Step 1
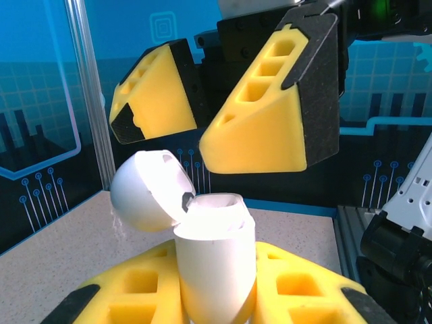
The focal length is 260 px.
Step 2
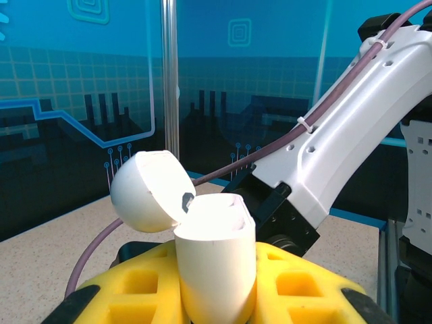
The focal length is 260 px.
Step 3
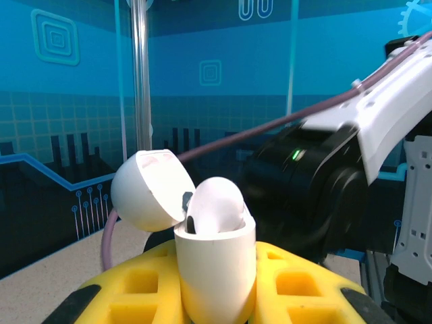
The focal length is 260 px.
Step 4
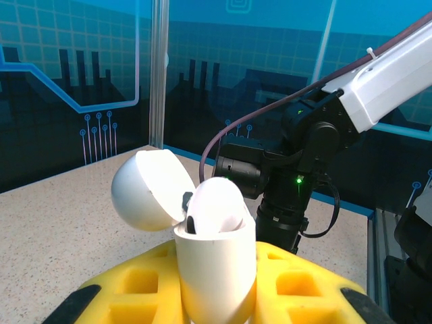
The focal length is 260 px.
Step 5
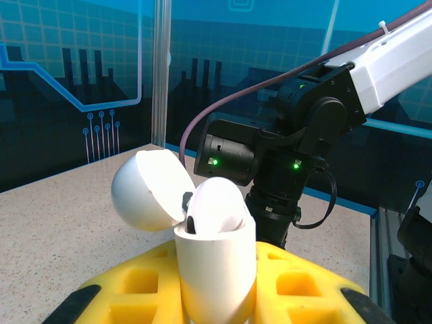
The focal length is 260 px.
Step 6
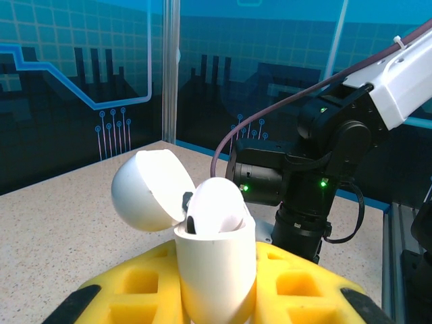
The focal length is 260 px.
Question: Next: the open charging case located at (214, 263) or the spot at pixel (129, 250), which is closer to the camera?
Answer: The open charging case located at (214, 263).

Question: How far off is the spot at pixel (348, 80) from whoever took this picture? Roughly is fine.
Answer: 28 cm.

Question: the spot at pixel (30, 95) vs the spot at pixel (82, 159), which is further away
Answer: The spot at pixel (82, 159).

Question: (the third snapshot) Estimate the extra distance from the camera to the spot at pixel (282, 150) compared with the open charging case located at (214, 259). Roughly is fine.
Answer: 13 cm.

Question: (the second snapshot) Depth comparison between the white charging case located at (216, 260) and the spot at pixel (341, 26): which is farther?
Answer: The spot at pixel (341, 26).

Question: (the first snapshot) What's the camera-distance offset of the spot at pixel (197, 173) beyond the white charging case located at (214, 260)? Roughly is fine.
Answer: 75 cm.

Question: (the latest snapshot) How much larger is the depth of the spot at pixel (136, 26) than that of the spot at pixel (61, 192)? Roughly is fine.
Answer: 18 cm.

